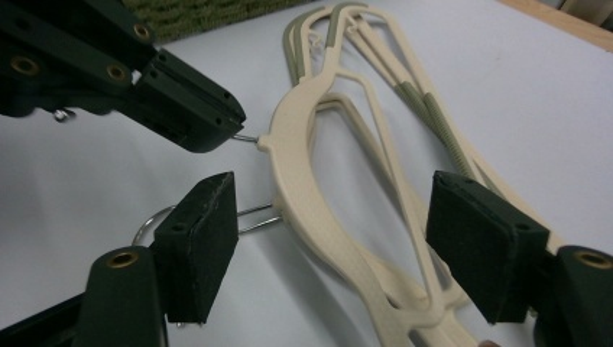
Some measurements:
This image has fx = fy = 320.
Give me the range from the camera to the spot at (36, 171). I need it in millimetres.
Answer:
194 millimetres.
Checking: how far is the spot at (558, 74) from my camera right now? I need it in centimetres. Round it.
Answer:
27 centimetres.
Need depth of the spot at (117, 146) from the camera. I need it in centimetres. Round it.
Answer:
21 centimetres.
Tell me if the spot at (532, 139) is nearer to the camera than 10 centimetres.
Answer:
Nope.
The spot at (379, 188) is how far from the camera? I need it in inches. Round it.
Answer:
7 inches.
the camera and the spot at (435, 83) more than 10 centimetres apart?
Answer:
Yep.
